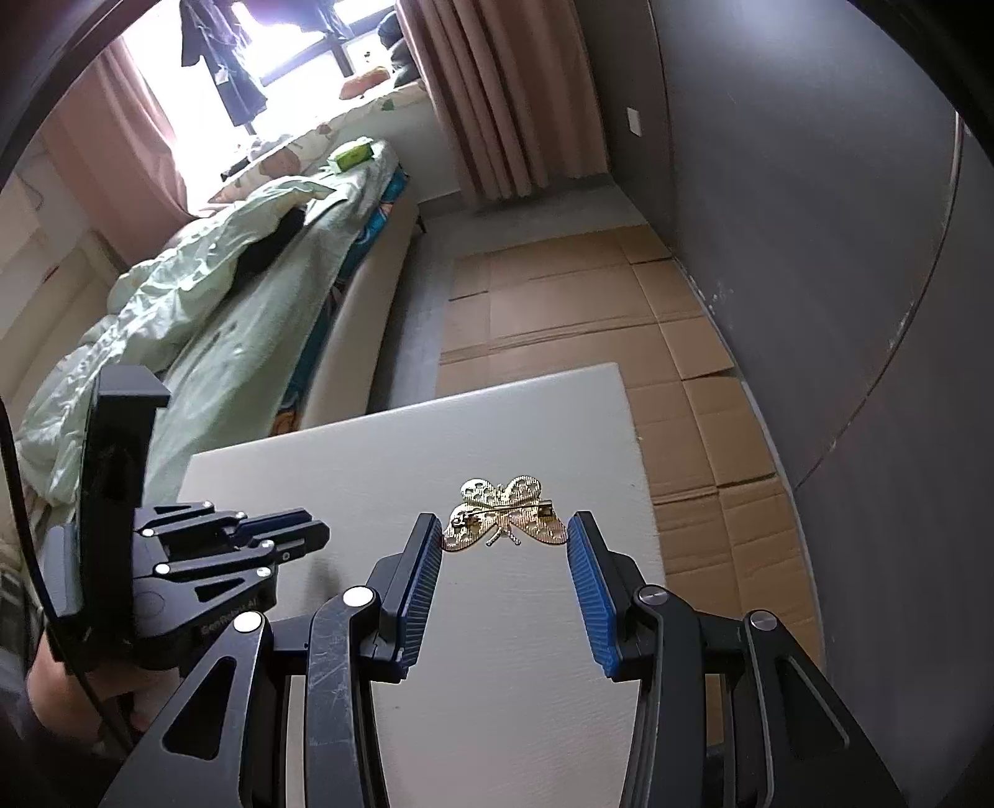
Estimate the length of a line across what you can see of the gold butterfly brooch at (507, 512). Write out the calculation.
Physical size ≈ 3.5 cm
Edges: (450, 516), (553, 509)
Size in the image = √((553 − 450)² + (516 − 509)²) = 103 px
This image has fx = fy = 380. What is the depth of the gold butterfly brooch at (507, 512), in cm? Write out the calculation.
Distance = focal length × physical size ÷ size in the image = 380 × 3.5 ÷ 103 = 12.9 cm
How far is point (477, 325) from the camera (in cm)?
100.7
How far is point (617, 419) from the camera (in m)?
0.21
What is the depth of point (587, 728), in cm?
12.9
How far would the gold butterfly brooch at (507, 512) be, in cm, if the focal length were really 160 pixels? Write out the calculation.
Distance = focal length × physical size ÷ size in the image = 160 × 3.5 ÷ 103 = 5.4 cm
